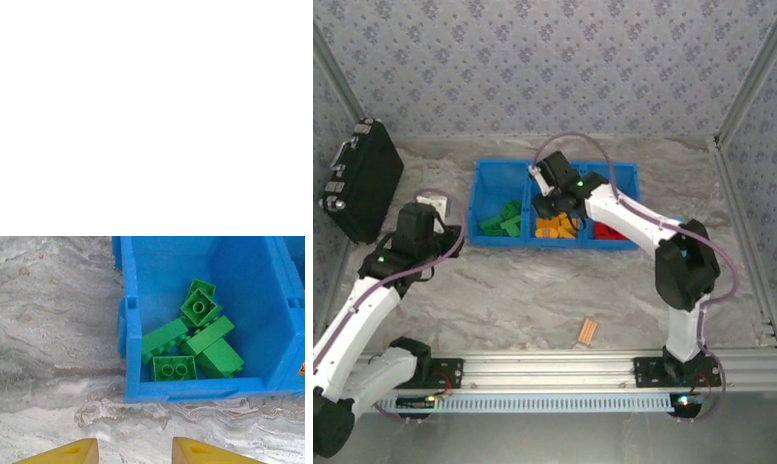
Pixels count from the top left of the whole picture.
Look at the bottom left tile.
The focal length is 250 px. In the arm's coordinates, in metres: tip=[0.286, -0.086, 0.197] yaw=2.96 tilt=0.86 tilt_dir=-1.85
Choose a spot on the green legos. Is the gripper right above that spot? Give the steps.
Green legos: at (193, 342)
Where the gripper would land: (115, 459)
Error right in the image ≈ 0.084 m
Error up in the image ≈ 0.123 m
Image right, in the arm's axes = (cos(yaw), sin(yaw)) = (cos(2.96), sin(2.96)) = (-0.984, 0.181)
Image up, in the arm's axes = (-sin(yaw), cos(yaw)) = (-0.181, -0.984)
Move = error right × image right + error up × image up = 0.084 × (-0.984, 0.181) + 0.123 × (-0.181, -0.984) = (-0.105, -0.106) m
New position = tip + move = (0.286, -0.086) + (-0.105, -0.106) = (0.181, -0.192) m
Length of the move = √((-0.105)² + (-0.106)²) = 0.149 m
Lined up (within 0.02 m)? 0.149 ≥ 0.02, so no
